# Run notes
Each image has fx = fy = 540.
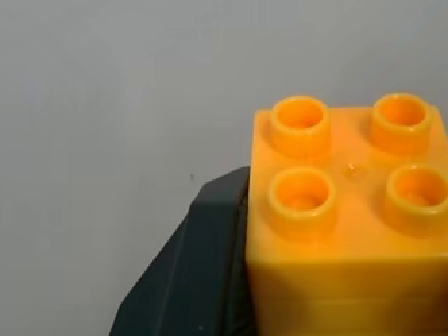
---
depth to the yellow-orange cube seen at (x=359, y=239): 69 millimeters.
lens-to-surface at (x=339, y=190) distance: 76 millimeters.
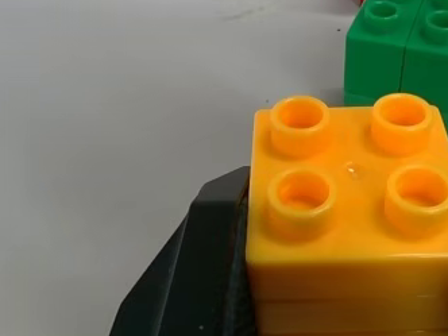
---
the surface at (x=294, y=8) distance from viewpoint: 210 millimeters.
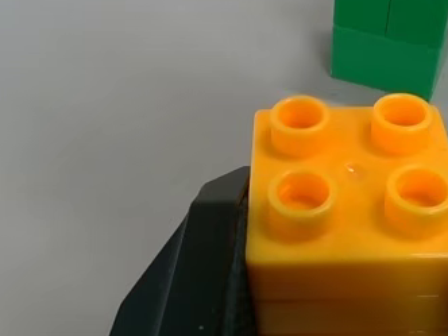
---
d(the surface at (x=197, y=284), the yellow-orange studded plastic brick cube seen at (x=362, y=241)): 22 millimeters.
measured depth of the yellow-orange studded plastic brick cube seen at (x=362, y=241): 70 millimeters.
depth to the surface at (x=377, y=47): 146 millimeters.
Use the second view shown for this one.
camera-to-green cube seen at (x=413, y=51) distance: 132 millimeters.
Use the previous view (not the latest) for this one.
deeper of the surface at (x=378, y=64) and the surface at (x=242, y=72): The surface at (x=242, y=72).
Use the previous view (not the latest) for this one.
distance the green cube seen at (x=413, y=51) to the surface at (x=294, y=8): 88 millimeters.
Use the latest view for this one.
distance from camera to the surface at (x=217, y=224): 77 millimeters.
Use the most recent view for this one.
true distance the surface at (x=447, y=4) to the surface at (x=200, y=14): 90 millimeters.
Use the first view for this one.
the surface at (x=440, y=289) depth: 70 millimeters.
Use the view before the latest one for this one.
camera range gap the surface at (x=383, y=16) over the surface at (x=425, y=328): 64 millimeters.
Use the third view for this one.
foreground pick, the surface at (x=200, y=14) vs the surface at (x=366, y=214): The surface at (x=366, y=214).
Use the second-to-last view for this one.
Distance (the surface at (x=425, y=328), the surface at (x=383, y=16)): 94 millimeters.
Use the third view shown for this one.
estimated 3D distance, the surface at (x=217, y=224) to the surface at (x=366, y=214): 21 millimeters.
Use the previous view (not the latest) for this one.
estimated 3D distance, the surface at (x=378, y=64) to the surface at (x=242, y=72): 60 millimeters.
